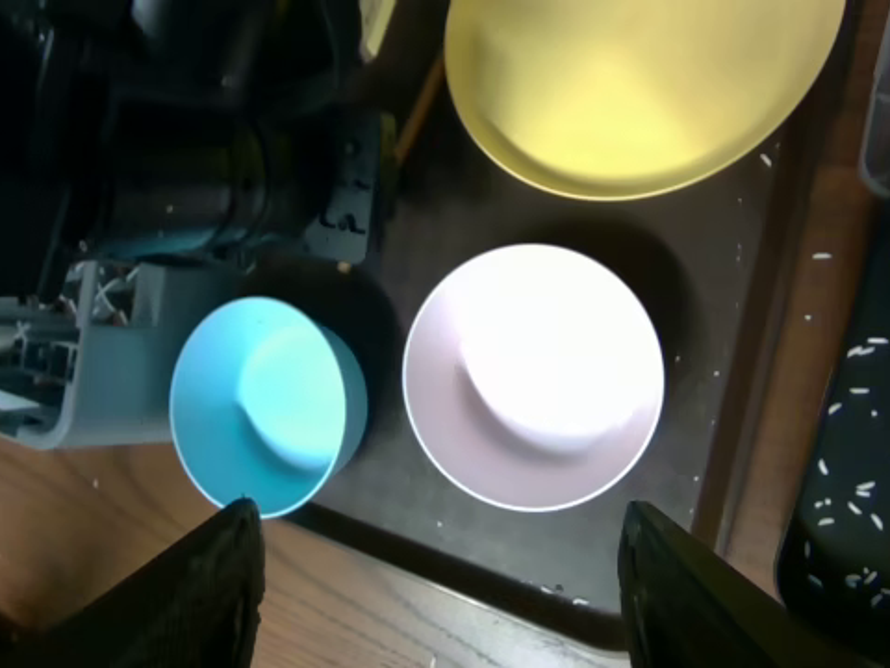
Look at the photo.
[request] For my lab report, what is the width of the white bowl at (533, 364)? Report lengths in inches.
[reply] Roughly 5 in.
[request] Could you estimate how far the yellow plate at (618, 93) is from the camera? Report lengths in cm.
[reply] Depth: 30 cm.
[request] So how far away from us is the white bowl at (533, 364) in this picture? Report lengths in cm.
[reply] Roughly 31 cm.
